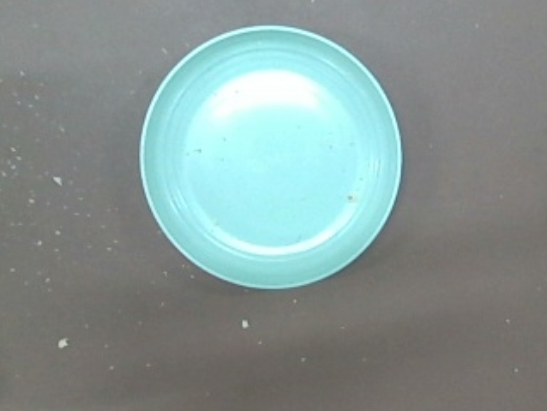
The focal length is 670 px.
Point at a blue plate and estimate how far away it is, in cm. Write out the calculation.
Position in the image: (270, 153)
Endpoints: (271, 26), (271, 288)
Apparent size = 288 - 26 = 262 px
True size ≈ 19.9 cm
Depth = focal length * true size / apparent size = 670 * 19.9 / 262 = 50.9 cm
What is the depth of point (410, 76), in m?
0.523
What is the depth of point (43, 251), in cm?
53.2
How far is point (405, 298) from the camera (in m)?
0.558
